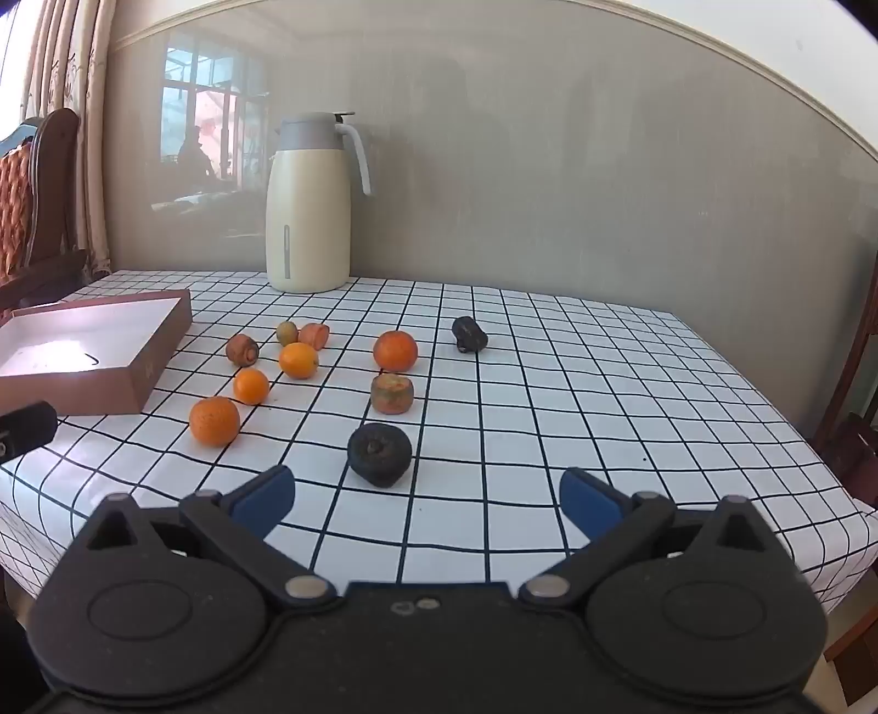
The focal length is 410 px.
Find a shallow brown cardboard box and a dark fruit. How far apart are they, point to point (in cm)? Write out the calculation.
Shallow brown cardboard box: at (114, 390), depth ~ 27.4 cm
Dark fruit: at (379, 450), depth ~ 25.7 cm
Offset in the image plane ~ 24.0 cm
Depth offset = 27.4 - 25.7 = 1.7 cm
Straight-line distance = sqrt(offset in the image plane**2 + depth offset**2) = sqrt(24.0**2 + 1.7**2) = 24.1 cm
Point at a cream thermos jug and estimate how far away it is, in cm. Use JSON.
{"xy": [309, 184], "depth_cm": 51.1}
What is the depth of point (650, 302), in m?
0.673
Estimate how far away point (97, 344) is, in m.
0.386
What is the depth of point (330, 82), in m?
0.546
